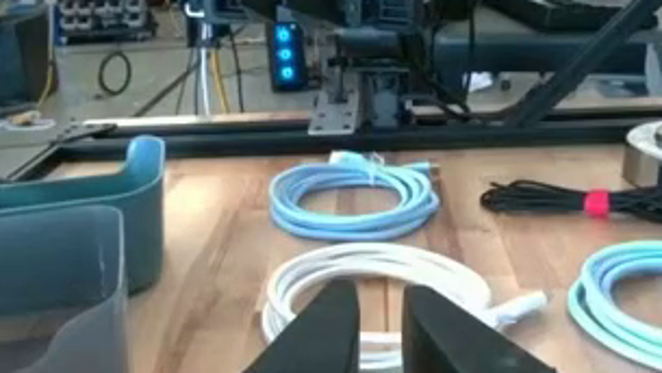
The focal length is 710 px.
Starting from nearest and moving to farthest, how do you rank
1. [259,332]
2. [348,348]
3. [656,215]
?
1. [348,348]
2. [259,332]
3. [656,215]

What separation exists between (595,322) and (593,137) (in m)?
0.24

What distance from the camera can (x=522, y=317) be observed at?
1.113 ft

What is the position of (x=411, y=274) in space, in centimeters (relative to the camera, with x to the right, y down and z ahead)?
(4.2, 4.6, 37.0)

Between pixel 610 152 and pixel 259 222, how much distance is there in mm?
257

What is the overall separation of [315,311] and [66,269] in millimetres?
284

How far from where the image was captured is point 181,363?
0.33m

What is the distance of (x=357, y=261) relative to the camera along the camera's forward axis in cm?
39.0

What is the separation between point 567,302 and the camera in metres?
0.34

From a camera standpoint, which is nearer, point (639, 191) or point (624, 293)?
point (624, 293)

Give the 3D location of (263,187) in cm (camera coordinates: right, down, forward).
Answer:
(-4.7, 0.1, 49.2)

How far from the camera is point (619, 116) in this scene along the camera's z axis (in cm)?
58.6

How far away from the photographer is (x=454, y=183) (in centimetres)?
47.1

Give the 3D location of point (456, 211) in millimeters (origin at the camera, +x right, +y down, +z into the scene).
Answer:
(77, 16, 435)

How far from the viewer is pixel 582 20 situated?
753 mm

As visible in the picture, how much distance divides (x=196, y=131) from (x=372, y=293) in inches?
11.50

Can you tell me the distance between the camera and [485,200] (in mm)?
441

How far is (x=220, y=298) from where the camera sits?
1.237 feet

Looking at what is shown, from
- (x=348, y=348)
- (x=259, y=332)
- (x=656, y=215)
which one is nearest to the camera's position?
(x=348, y=348)

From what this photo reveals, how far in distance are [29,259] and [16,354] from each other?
48mm

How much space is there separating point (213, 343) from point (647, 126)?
1.162 feet

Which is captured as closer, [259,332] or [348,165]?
[259,332]
